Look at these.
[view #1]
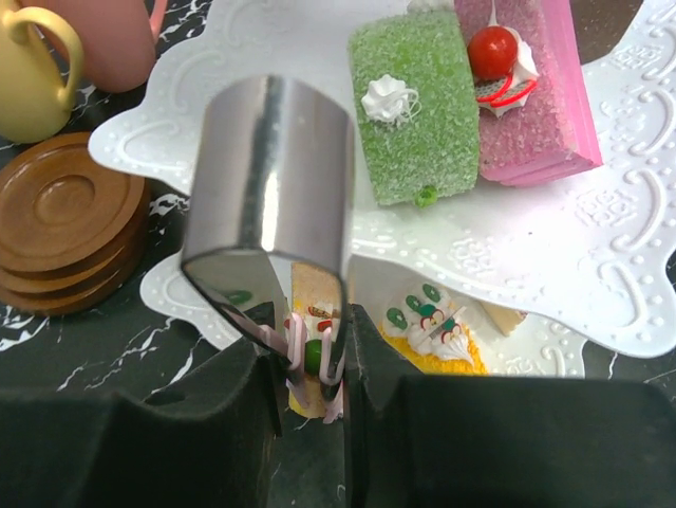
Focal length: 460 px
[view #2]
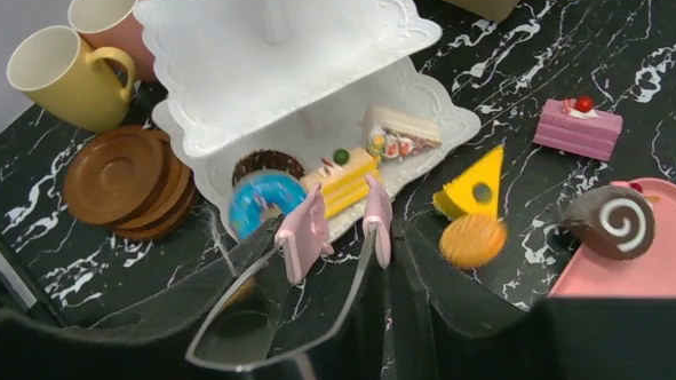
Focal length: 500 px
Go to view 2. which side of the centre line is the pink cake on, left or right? right
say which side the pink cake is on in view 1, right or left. right
